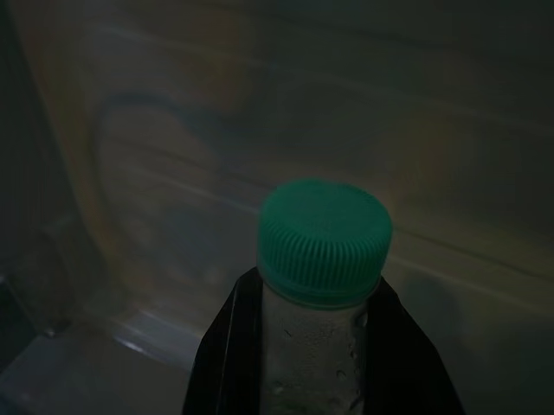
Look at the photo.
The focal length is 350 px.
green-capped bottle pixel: <322, 259>
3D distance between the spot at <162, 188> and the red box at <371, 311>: no red box visible
